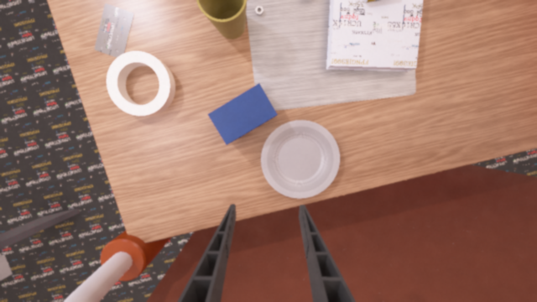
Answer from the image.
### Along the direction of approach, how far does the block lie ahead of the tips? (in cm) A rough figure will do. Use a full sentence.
Along the tool axis, the block sits beyond the tool tip by 24 cm.

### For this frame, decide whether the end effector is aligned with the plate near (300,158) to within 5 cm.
No

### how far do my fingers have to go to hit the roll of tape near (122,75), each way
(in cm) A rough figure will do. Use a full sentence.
The three-part move needed to put the fingertips on the roll of tape is 27 cm left, 6 cm up and 29 cm forward.

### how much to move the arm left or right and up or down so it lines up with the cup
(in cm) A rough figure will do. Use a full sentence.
Before approaching the cup, the arm must first move 8 cm left and 16 cm up.

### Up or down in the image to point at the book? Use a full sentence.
To aim directly at the book, the end effector must shift, in its own camera frame, up.

